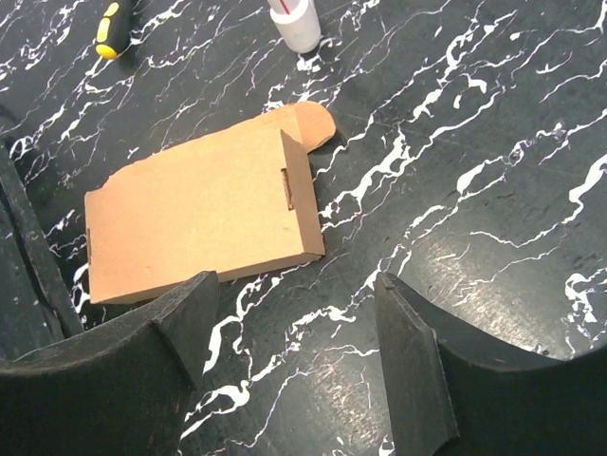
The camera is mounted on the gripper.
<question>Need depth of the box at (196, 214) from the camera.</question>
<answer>303mm</answer>
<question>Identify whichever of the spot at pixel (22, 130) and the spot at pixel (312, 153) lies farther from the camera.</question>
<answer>The spot at pixel (22, 130)</answer>
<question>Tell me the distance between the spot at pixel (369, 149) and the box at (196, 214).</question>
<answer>145mm</answer>
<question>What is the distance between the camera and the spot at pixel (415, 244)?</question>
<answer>300mm</answer>
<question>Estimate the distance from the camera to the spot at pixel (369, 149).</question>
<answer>333mm</answer>
